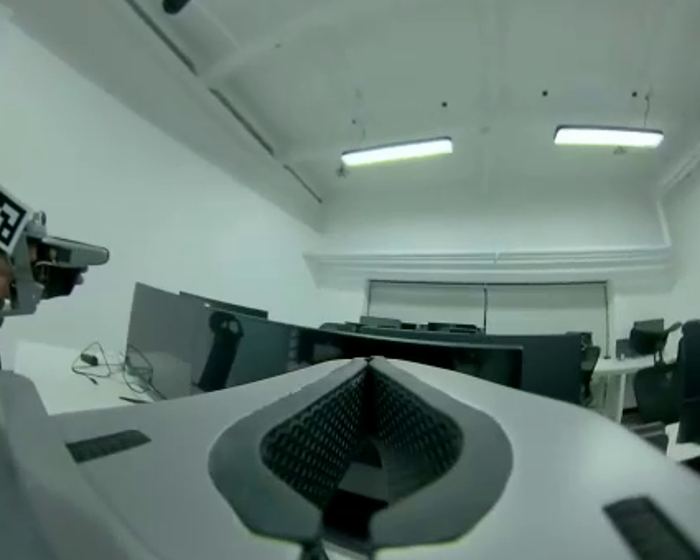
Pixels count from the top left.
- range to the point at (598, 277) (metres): 2.62
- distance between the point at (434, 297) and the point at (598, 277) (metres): 2.51
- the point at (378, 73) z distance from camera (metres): 1.95
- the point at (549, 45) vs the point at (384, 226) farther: point at (384, 226)
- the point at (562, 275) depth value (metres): 2.84
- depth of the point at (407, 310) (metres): 3.95
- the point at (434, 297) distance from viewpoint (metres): 3.79
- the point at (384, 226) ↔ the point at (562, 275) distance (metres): 2.78
